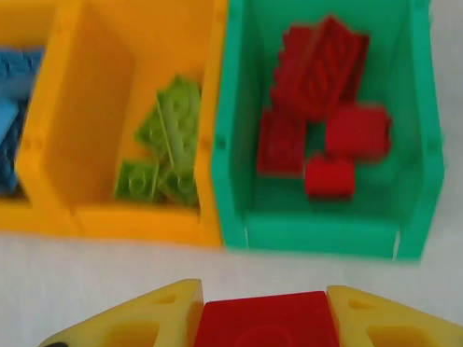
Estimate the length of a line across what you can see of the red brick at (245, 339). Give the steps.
Physical size ≈ 2.5 cm
Endpoints: (196, 339), (337, 339)
Apparent size = 337 - 196 = 141 px
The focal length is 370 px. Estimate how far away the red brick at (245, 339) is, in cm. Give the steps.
Distance = focal length * physical size / apparent size = 370 * 2.5 / 141 = 6.6 cm
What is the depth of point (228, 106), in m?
0.215
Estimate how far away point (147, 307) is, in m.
0.076
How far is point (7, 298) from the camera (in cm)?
29.3
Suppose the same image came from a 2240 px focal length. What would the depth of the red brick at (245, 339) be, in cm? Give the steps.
Distance = focal length * physical size / apparent size = 2240 * 2.5 / 141 = 39.7 cm
